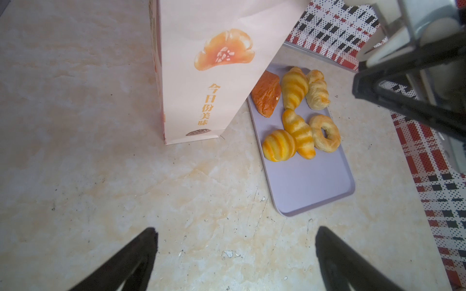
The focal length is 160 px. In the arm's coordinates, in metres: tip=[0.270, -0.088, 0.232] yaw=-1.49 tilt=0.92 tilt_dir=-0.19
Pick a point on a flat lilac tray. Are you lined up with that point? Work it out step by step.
Flat lilac tray: pixel (310, 186)
Spot straight below the gripper: (191, 225)
Offset right in the image: about 0.275 m
Offset up in the image: about 0.078 m
Image right, in the arm's axes = (cos(yaw), sin(yaw)) = (cos(-1.49), sin(-1.49)) = (0.081, -0.997)
Image up, in the arm's axes = (-sin(yaw), cos(yaw)) = (0.997, 0.081)
Move = offset right * image right + offset up * image up = 0.275 * (0.081, -0.997) + 0.078 * (0.997, 0.081) = (0.100, -0.268) m
Goal = tip + move = (0.270, -0.088) + (0.100, -0.268) = (0.370, -0.356) m
Length of the move = sqrt(0.100^2 + (-0.268)^2) = 0.286 m
Lined up (within 0.02 m)? 0.286 >= 0.02, so no
